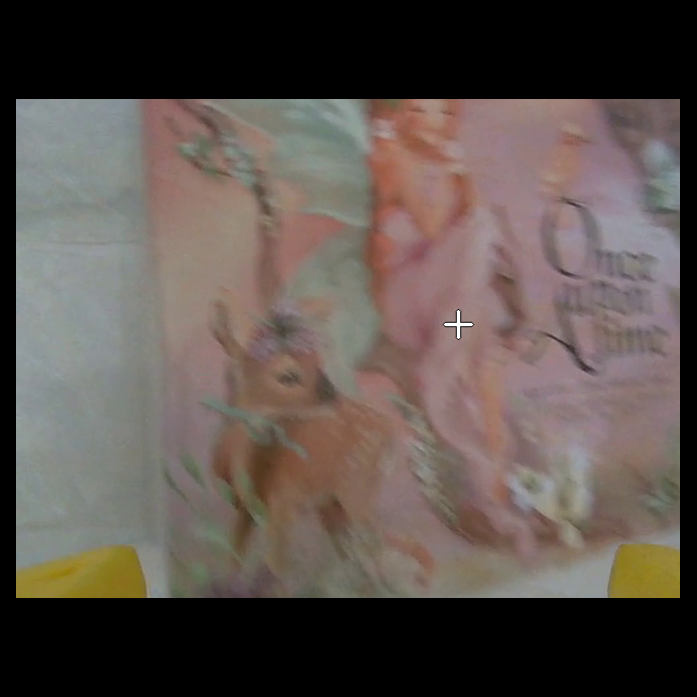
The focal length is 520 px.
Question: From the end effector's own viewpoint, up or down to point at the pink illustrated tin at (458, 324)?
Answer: Up.

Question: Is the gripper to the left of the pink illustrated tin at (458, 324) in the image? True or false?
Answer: True.

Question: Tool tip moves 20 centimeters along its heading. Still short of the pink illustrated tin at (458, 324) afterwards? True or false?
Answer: False.

